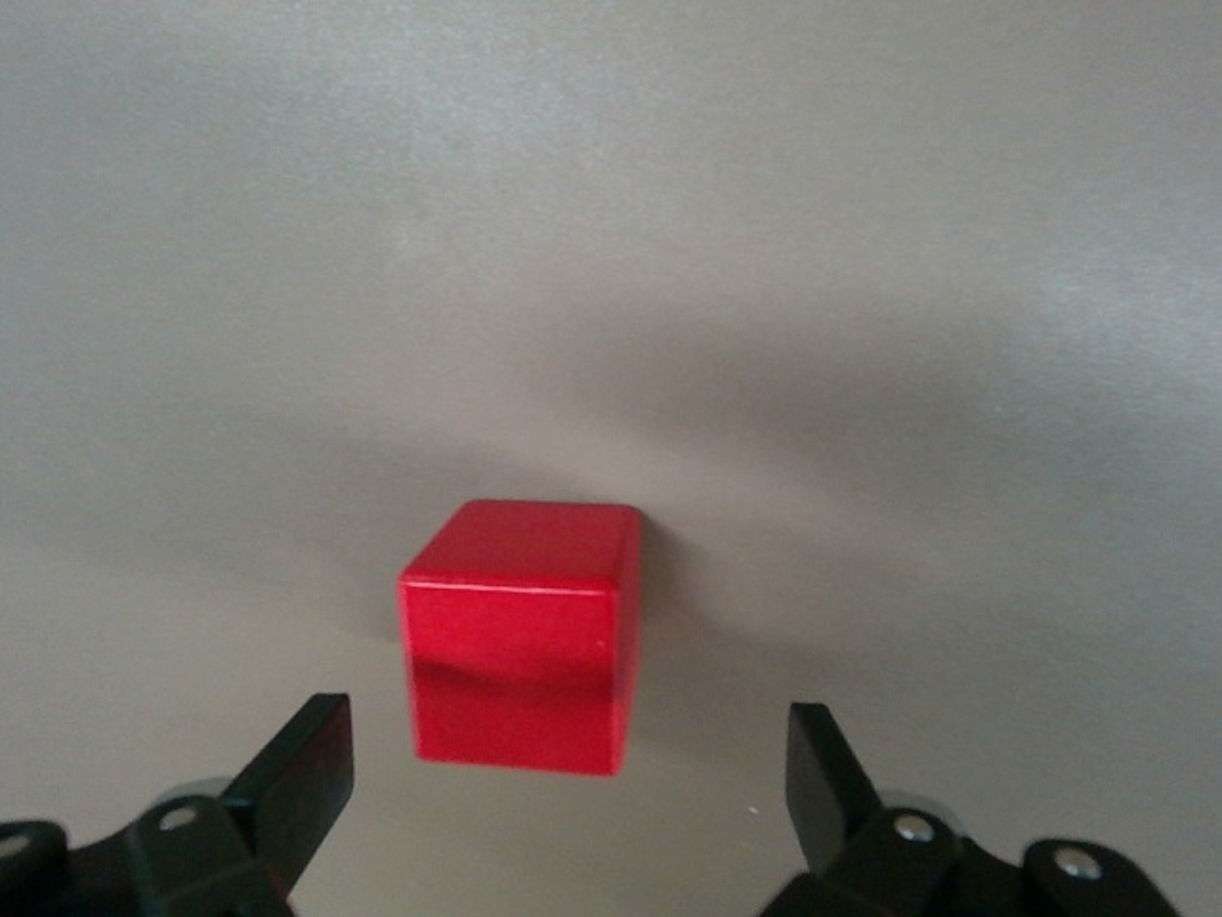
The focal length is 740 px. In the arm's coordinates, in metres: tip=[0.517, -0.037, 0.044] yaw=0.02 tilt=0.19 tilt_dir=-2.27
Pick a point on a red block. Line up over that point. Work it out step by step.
Red block: at (520, 602)
Where the gripper would land: (571, 742)
Gap right in the picture ≈ -0.009 m
Gap up in the picture ≈ 0.034 m
Picture right, in the arm's axes = (cos(yaw), sin(yaw)) = (cos(0.02), sin(0.02)) = (1.000, 0.020)
Picture up, in the arm's axes = (-sin(yaw), cos(yaw)) = (-0.020, 1.000)
Move = gap right × picture right + gap up × picture up = -0.009 × (1.000, 0.020) + 0.034 × (-0.020, 1.000) = (-0.010, 0.034) m
Goal = tip + move = (0.517, -0.037) + (-0.010, 0.034) = (0.507, -0.003) m
Length of the move = √((-0.010)² + 0.034²) = 0.035 m
Lined up before moving (within 0.02 m)? 0.035 ≥ 0.02, so no
